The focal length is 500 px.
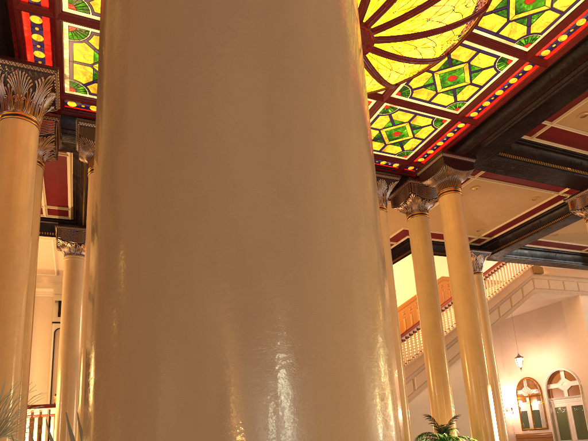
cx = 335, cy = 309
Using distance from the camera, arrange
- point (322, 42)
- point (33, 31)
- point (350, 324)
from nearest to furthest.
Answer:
point (350, 324), point (322, 42), point (33, 31)

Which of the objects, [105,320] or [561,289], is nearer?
[105,320]

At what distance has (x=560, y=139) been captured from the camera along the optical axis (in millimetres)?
7947

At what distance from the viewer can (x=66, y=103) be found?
6079mm

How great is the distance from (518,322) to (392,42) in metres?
15.8

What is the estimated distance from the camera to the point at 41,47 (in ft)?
17.1

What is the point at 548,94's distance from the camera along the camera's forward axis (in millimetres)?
6363

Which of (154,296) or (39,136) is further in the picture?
(39,136)

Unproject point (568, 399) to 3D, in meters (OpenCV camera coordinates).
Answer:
(8.07, 3.06, 17.01)

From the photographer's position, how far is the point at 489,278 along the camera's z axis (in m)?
15.0

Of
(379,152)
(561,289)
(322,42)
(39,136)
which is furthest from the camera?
(561,289)

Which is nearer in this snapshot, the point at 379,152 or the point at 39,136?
the point at 39,136

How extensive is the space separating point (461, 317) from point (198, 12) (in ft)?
22.5

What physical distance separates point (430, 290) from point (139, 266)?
7.62 meters

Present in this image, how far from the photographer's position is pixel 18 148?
16.1 ft

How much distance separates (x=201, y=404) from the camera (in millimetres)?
421

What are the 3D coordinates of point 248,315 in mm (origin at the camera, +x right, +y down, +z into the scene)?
(-74, 5, 440)

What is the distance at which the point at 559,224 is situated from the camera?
422 inches

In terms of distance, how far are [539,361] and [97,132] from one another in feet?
62.9

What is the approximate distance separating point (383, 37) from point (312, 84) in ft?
16.0

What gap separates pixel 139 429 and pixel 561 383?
18843 millimetres

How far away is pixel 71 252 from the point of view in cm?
865

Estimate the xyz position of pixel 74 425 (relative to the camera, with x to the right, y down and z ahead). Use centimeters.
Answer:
(-415, 188, 806)
